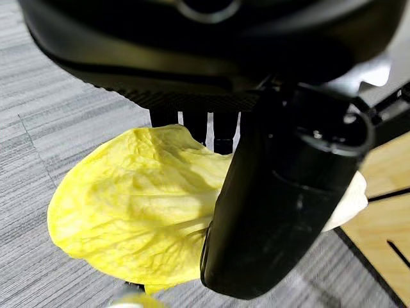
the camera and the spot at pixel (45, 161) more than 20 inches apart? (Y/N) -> Y
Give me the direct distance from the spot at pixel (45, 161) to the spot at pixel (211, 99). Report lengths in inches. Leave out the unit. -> 30.2
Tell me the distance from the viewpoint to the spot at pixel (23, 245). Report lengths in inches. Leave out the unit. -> 20.6
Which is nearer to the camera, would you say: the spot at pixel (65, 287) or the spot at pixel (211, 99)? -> spot at pixel (211, 99)
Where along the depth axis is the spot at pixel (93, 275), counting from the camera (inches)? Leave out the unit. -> 20.8
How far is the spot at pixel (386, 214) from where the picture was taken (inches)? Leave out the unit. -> 19.8
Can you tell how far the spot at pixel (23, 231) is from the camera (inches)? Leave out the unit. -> 21.0
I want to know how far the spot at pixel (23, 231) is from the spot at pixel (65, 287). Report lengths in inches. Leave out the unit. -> 7.7
